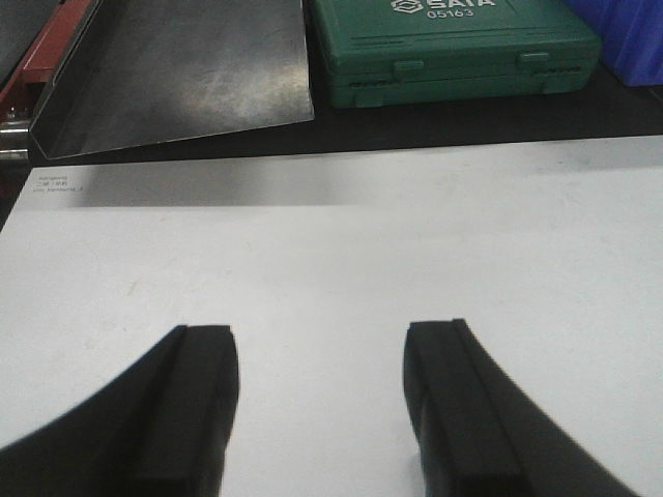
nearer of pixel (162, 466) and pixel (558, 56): Pixel (162, 466).
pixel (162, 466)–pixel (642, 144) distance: 74 centimeters.
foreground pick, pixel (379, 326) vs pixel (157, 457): Pixel (157, 457).
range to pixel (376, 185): 61 centimeters.
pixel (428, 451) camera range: 10 centimeters.
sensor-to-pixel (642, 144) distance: 67 centimeters.
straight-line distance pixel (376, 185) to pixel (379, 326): 20 centimeters.
